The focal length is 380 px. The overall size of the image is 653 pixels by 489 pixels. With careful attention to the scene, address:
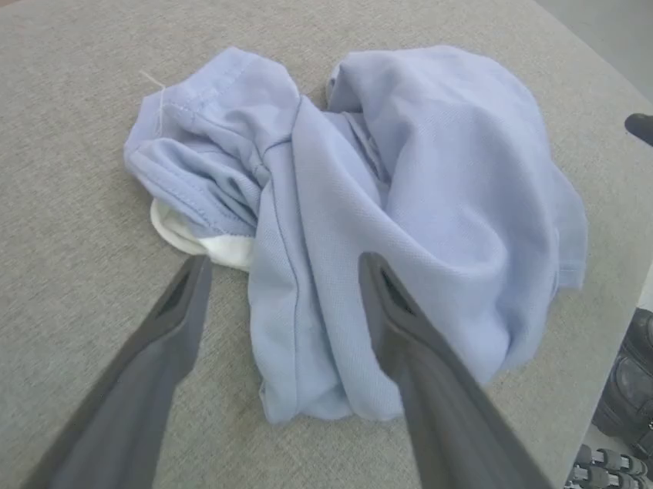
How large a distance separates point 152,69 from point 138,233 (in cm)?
12.4

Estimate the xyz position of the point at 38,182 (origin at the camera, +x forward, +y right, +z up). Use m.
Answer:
(0.175, -0.148, 0.032)

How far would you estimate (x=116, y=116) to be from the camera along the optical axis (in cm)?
20.9

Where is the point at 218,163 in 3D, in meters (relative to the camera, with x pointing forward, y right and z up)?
(0.202, -0.059, 0.045)

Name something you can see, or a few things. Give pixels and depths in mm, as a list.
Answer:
- garment [417, 175]: 210 mm

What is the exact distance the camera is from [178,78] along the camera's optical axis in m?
0.240

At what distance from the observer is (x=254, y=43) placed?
0.931 ft

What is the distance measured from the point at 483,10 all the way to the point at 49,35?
1.507 ft

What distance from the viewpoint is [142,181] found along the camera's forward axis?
18.1 centimetres

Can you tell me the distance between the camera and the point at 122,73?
225mm

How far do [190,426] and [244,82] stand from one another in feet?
0.648

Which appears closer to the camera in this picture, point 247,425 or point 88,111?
point 247,425

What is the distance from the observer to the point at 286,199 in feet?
0.632

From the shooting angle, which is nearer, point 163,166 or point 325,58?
point 163,166

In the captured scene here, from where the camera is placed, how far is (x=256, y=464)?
16.4 centimetres

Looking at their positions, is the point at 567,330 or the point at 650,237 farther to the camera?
the point at 650,237

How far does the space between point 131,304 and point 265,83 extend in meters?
0.153

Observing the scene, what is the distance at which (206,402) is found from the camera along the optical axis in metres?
0.164
